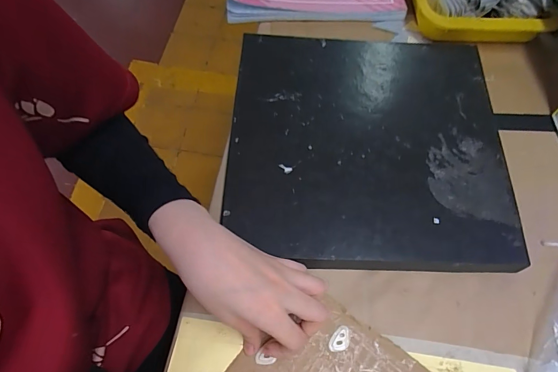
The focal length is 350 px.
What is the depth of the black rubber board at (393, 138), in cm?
40.3
